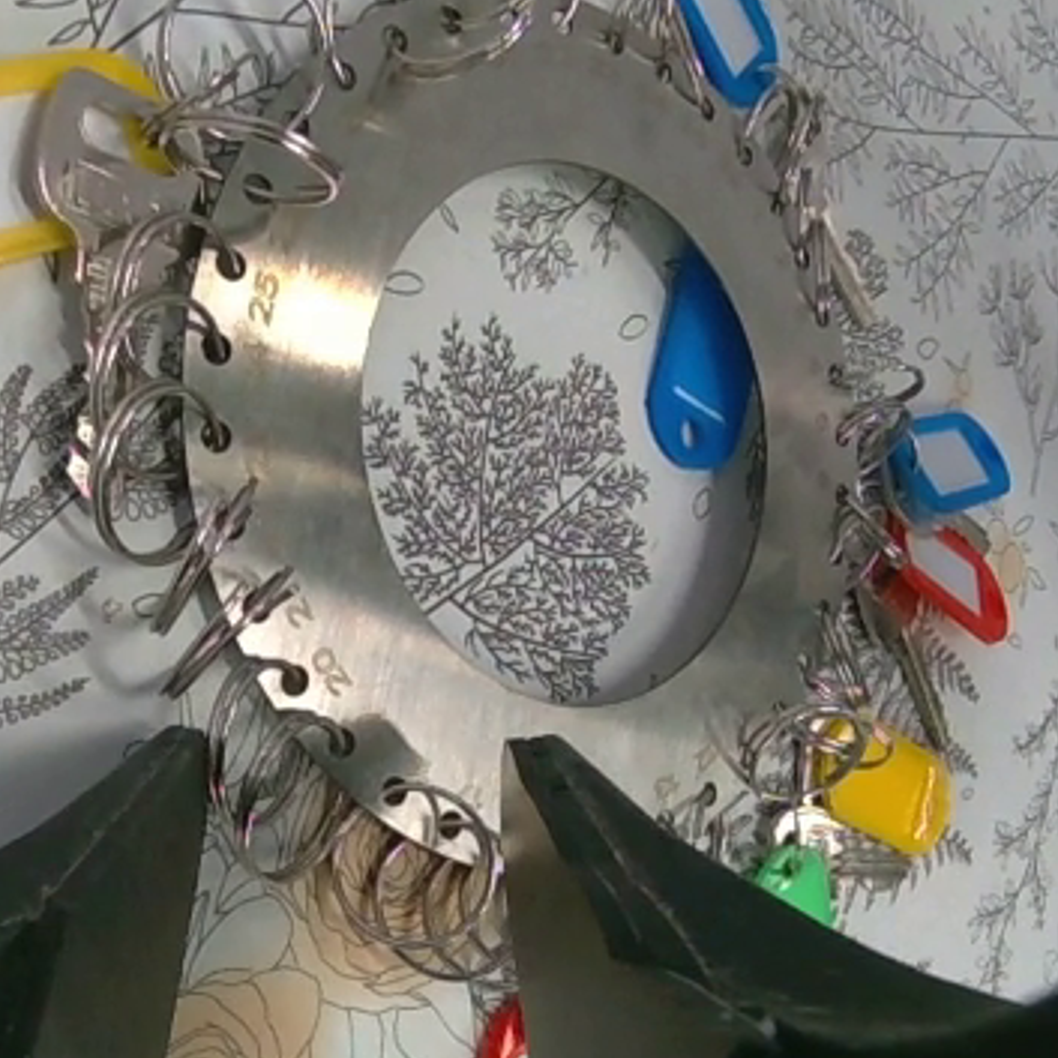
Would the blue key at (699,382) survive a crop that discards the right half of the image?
no

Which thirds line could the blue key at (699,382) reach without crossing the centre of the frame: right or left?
right

